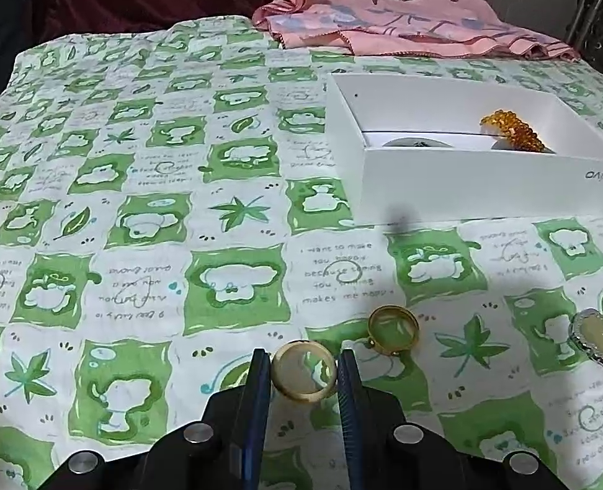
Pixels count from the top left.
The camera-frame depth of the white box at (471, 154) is 16.6 cm.
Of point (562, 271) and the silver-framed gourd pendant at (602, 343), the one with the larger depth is point (562, 271).
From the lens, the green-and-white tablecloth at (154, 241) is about 18.2 cm away.
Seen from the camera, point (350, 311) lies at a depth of 15.6 cm.
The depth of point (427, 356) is 14.0 cm.
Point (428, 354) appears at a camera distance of 14.1 cm.
